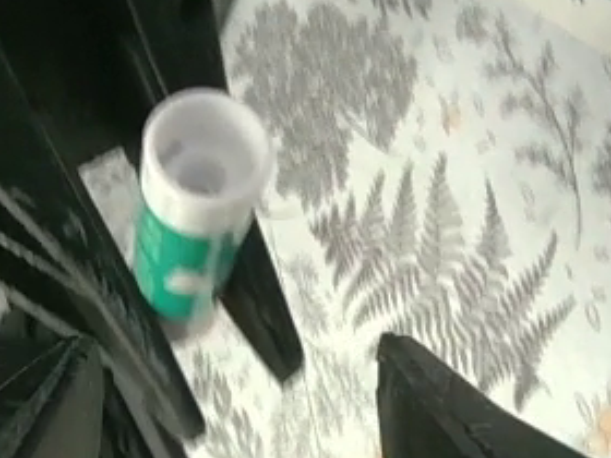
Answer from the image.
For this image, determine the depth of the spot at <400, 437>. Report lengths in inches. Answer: 5.0 in
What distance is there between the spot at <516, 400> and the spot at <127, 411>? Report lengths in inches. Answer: 11.0 in
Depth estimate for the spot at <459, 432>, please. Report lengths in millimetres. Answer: 101 mm
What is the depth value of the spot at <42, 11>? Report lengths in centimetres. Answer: 19.4 cm
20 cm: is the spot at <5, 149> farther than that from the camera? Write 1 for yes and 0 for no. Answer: 0
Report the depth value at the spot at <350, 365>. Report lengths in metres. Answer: 0.453 m
